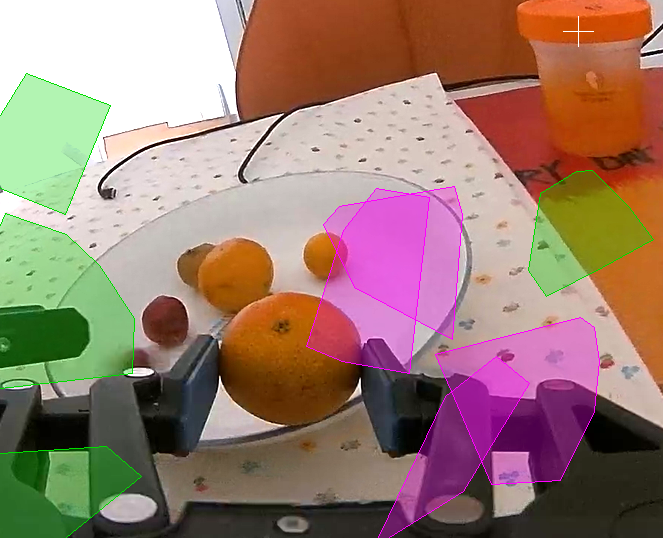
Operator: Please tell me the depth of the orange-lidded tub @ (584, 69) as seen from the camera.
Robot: 33.4 cm.
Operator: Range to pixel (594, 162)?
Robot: 36.5 cm.
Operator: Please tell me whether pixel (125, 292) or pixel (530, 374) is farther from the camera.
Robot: Pixel (125, 292).
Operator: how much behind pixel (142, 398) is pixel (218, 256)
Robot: 18.1 cm.
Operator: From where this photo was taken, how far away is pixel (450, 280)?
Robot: 22.8 cm.
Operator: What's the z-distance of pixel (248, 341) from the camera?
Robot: 12.9 cm.
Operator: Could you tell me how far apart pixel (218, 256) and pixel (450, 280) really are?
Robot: 11.6 cm.
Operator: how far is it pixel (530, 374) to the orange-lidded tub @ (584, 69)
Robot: 22.9 cm.
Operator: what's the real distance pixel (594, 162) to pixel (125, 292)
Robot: 32.4 cm.
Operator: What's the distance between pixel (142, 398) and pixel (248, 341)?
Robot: 3.8 cm.
